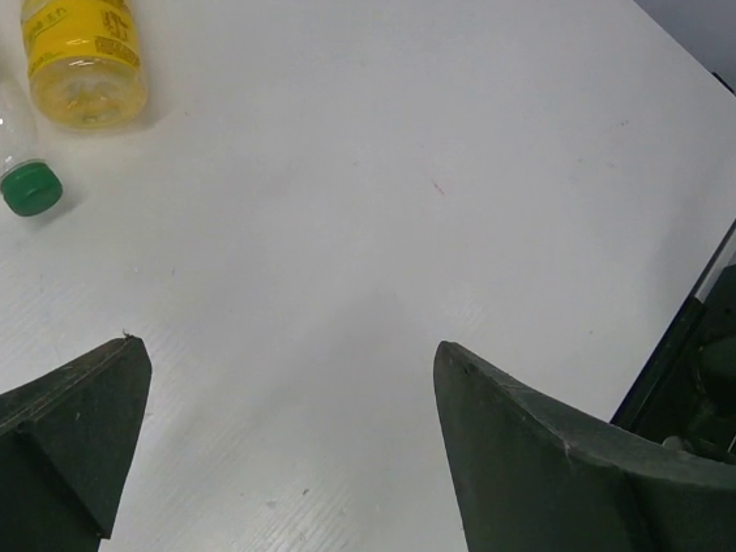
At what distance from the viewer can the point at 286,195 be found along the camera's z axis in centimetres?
39.9

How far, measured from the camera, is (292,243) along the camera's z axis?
1.285ft

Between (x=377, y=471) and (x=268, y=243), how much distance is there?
16.9 cm

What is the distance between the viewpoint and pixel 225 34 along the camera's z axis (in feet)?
1.36

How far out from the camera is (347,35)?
0.45 metres

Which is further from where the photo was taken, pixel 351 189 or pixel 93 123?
pixel 351 189

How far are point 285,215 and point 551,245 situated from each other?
8.37 inches

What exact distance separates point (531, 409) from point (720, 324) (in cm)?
46.3

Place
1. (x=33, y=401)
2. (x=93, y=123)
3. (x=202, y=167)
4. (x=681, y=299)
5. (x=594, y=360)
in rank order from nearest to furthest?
(x=33, y=401) < (x=93, y=123) < (x=202, y=167) < (x=594, y=360) < (x=681, y=299)

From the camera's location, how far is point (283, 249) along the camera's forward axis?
0.39 meters

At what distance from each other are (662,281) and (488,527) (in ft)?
1.45

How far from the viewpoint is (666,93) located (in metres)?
0.55

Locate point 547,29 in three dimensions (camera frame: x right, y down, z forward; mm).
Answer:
(156, -217, 520)

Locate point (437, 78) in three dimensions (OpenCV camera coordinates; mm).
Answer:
(55, -159, 468)

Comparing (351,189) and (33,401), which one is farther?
(351,189)

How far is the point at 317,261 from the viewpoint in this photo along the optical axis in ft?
1.29

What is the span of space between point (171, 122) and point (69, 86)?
0.257 feet

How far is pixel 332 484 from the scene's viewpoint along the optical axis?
35.9 cm

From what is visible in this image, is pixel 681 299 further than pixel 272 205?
Yes

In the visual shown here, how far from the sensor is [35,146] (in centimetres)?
32.6

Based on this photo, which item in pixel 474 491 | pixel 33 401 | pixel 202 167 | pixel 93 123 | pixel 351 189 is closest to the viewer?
pixel 33 401

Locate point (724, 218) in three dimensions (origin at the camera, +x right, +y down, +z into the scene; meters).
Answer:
(0.310, -0.050, 0.531)

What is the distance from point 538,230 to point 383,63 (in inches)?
7.08
